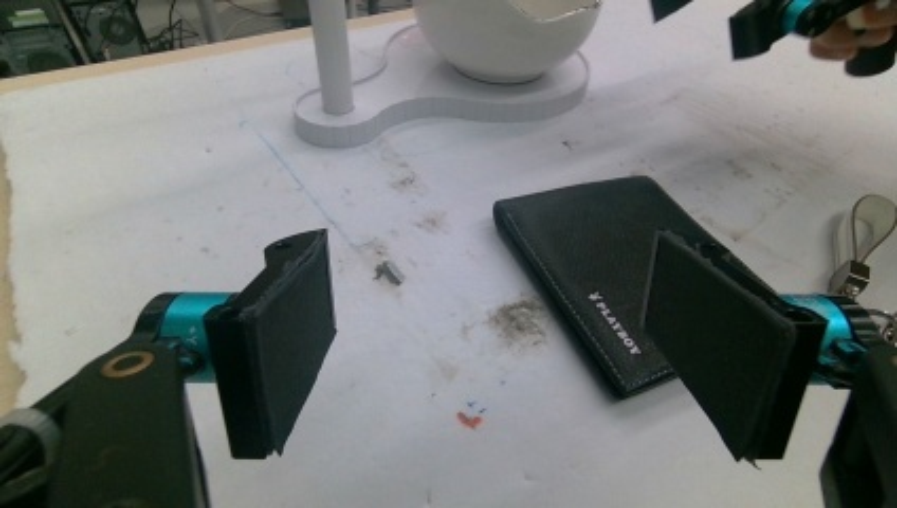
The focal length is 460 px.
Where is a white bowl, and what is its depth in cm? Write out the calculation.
Location: (502, 39)
Edges: (428, 41), (582, 41)
Span in the image = 582 - 428 = 154 px
True span ≈ 10.8 cm
Depth = focal length * true span / span in the image = 460 * 10.8 / 154 = 32.3 cm
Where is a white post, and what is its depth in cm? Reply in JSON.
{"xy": [335, 79], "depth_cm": 28.8}
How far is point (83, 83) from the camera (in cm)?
33.5
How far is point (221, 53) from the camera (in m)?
0.385
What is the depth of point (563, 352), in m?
0.203
